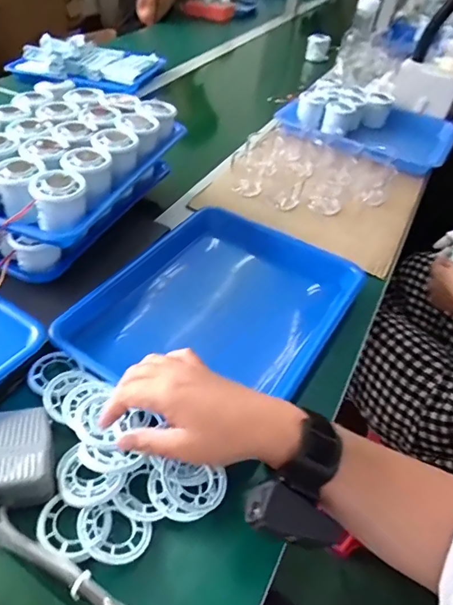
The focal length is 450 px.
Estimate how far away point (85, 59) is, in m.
1.05
